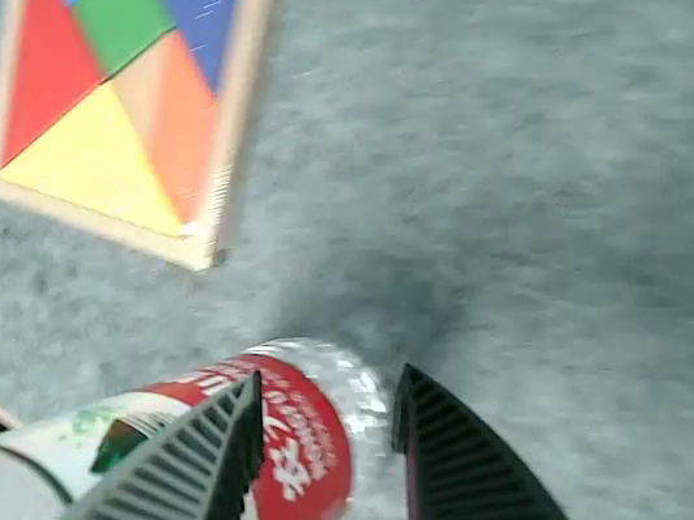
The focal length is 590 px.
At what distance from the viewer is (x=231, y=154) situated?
21.9 centimetres

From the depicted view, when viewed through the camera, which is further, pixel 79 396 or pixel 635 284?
pixel 79 396

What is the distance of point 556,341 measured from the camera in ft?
0.623

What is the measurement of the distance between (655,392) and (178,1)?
0.212 meters

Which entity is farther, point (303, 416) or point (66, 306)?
point (66, 306)

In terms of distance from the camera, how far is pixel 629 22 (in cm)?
17.3

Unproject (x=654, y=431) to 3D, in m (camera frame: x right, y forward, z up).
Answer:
(0.096, 0.191, -0.054)

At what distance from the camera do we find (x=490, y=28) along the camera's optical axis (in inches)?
7.11

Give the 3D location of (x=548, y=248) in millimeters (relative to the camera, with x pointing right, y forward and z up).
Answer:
(61, 187, 3)

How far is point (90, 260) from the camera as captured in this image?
25.7 centimetres

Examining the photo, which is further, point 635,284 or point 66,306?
point 66,306

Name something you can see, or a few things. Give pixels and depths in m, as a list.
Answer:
- red-labelled bottle [303, 455]: 0.152 m

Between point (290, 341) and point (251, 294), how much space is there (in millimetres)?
28

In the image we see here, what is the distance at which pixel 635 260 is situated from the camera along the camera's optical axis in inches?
7.17

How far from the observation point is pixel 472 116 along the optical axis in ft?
0.612

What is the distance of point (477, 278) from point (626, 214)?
4.6 centimetres

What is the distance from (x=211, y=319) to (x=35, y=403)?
0.120 metres

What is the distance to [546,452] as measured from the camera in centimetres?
19.7
